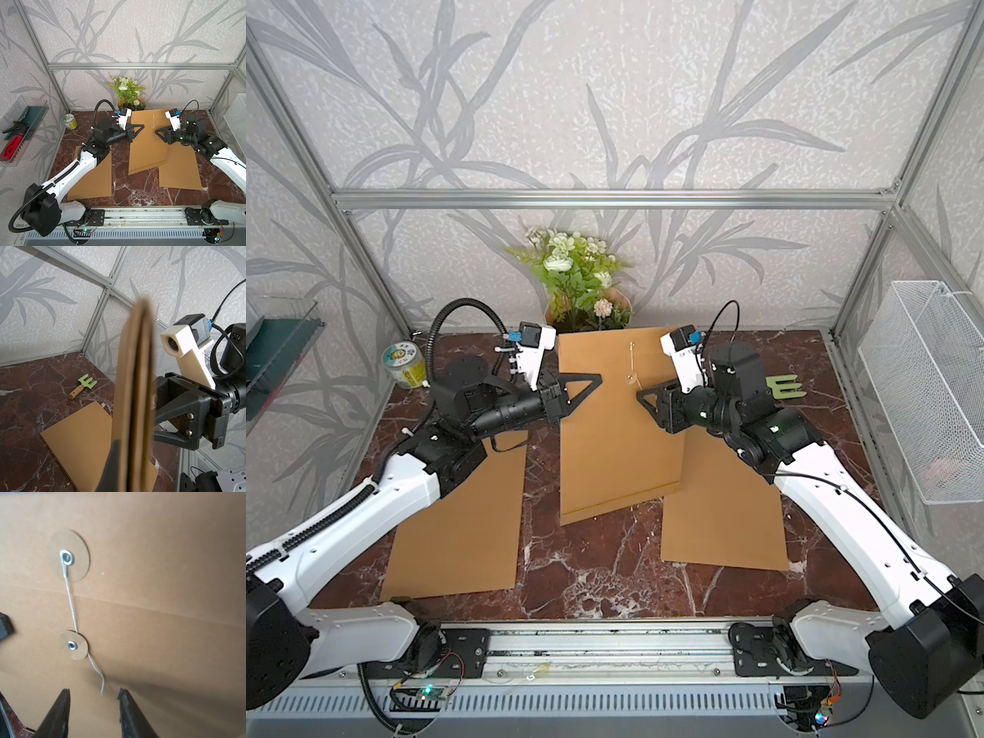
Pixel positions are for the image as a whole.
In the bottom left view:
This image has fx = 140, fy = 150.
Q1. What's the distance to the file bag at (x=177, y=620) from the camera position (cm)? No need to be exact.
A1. Close to 7 cm.

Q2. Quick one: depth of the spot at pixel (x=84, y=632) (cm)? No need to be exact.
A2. The spot at pixel (x=84, y=632) sits about 9 cm away.

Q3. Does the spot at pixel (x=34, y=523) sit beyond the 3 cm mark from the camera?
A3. yep

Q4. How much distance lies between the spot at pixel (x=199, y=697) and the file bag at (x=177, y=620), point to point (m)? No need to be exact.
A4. It's about 0.05 m.

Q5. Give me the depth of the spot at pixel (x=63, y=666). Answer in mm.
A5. Depth: 106 mm.

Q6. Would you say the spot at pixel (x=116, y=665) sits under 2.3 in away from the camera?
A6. nope

